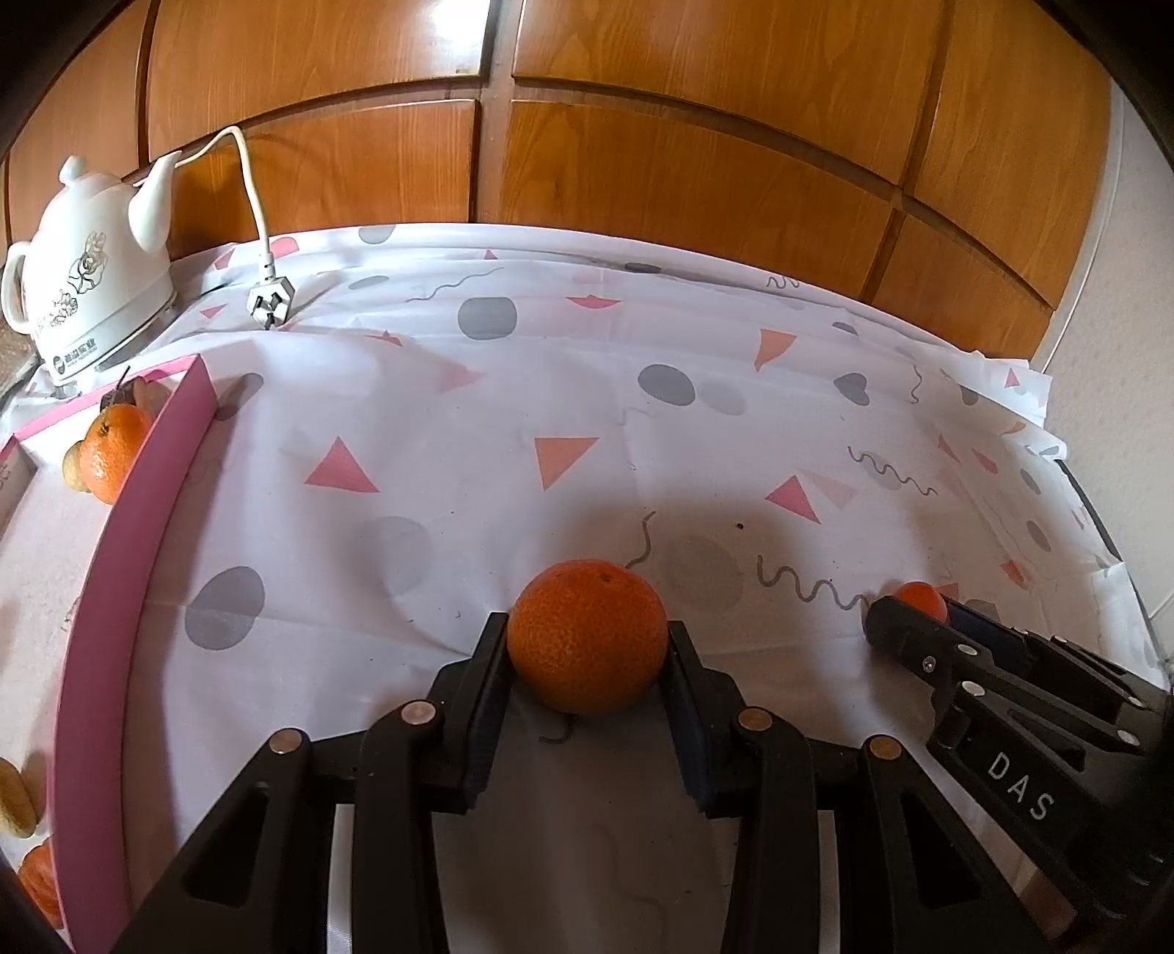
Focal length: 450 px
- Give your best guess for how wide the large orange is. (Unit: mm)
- 37 mm
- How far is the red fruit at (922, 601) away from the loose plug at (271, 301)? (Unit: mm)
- 372 mm
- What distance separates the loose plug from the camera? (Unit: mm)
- 214 mm
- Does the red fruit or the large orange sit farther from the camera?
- The red fruit
